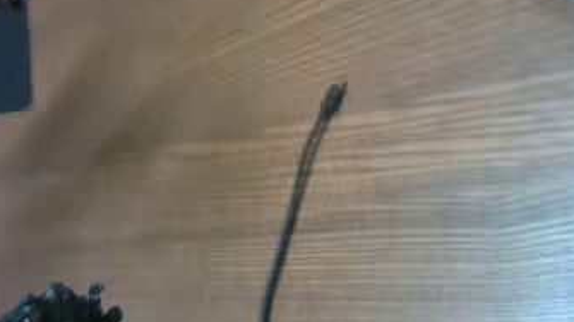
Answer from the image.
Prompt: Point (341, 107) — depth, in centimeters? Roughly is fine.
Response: Around 40 cm

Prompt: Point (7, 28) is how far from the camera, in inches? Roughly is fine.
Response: Around 13 in

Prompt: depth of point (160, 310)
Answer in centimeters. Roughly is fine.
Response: Around 45 cm

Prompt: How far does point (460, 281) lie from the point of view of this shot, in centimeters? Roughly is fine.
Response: Around 32 cm

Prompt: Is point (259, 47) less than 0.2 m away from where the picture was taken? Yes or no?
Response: No

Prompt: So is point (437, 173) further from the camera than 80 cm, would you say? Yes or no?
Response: No

